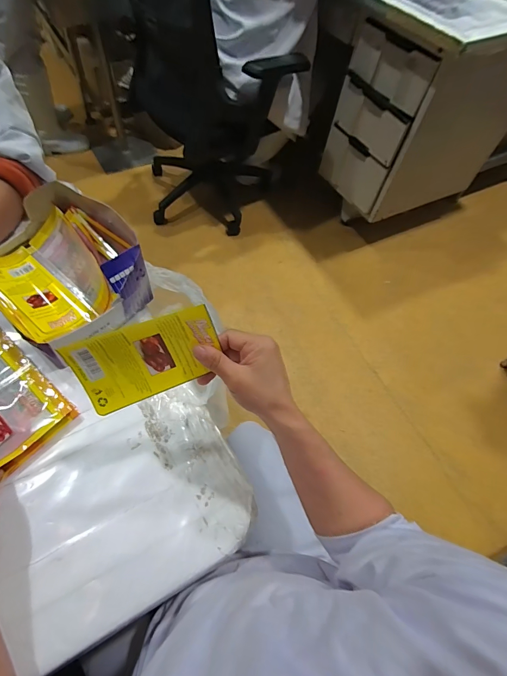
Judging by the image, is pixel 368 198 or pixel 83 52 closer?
pixel 368 198

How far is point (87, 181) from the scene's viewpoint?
161.8 cm

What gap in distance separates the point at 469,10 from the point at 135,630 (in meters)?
1.631

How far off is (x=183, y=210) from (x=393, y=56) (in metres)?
0.947

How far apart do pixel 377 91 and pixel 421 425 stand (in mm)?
1114

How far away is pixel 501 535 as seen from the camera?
112.6 cm

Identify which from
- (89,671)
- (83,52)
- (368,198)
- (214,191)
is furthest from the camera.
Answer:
(83,52)

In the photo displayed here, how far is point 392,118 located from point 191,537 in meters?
1.374

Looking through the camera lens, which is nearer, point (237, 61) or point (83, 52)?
point (237, 61)

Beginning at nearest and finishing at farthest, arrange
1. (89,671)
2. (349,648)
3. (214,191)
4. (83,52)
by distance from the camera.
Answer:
(349,648)
(89,671)
(214,191)
(83,52)

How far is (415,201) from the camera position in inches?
63.28

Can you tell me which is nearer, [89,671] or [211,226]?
[89,671]

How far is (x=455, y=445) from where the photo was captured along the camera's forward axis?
49.51 inches

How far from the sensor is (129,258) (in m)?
0.459

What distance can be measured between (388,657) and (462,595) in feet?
0.161

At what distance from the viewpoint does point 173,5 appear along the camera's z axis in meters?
1.163

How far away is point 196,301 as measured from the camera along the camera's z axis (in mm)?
708

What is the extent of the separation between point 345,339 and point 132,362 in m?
1.139

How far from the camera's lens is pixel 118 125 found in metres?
1.783

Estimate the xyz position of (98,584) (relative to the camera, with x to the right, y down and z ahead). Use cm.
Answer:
(-17.0, 27.0, 34.0)

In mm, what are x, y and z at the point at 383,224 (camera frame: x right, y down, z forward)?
(549, -481, 1691)

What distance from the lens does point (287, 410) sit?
12.88 inches

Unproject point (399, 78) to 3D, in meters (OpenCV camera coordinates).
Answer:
(0.427, -0.776, 1.219)
